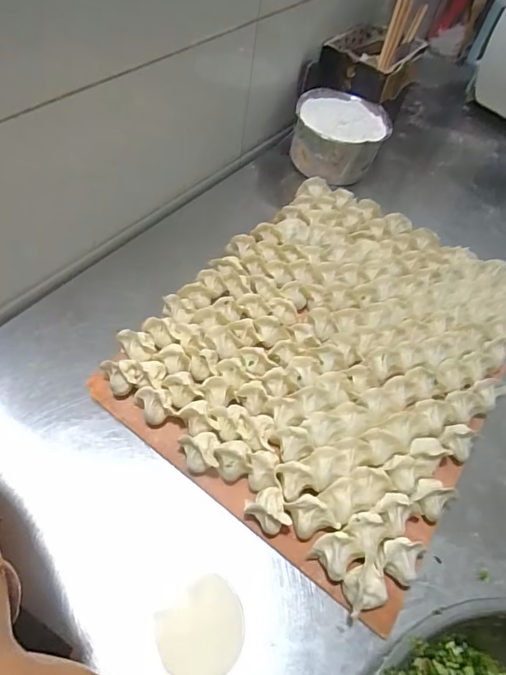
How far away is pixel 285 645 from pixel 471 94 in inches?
39.78

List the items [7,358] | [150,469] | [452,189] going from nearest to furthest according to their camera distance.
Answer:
[150,469] < [7,358] < [452,189]

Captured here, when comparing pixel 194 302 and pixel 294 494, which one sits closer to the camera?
pixel 294 494

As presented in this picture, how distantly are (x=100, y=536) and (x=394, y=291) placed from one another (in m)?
0.419

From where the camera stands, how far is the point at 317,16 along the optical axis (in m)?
0.732

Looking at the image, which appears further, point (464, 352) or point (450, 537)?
point (464, 352)

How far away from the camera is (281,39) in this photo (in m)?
0.759

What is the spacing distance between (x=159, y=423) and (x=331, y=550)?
19.2cm

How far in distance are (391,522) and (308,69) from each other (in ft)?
2.235

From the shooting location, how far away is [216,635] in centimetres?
35.7

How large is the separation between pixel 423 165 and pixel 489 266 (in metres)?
0.286

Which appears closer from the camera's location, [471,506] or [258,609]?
[258,609]

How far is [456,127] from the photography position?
34.79 inches

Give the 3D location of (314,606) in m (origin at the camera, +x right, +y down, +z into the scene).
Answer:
(0.050, 0.225, 0.384)

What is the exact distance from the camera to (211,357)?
18.65 inches

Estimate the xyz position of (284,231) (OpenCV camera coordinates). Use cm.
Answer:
(4.0, -14.2, 59.6)

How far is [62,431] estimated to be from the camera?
43.9cm

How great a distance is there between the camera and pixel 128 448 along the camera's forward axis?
17.22 inches

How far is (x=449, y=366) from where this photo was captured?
0.501 meters

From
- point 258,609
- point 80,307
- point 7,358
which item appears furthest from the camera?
point 80,307

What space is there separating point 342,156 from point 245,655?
0.636m

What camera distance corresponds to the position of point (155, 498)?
41.5 cm

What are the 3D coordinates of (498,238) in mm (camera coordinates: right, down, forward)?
(381, -155, 710)
